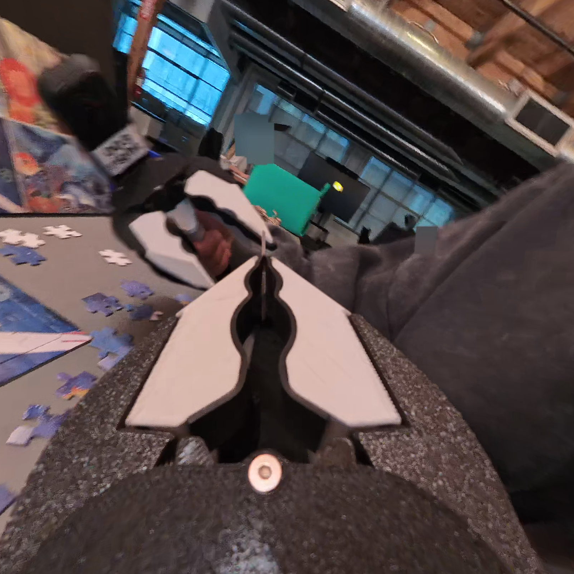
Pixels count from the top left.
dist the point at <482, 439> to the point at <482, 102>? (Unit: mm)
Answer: 4110
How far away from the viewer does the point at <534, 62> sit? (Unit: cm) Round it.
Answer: 342
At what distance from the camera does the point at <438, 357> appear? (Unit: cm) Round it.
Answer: 25
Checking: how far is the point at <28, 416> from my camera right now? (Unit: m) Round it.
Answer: 0.17
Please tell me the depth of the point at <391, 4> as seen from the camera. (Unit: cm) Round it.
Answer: 343
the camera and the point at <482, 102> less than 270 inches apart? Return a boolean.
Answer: True
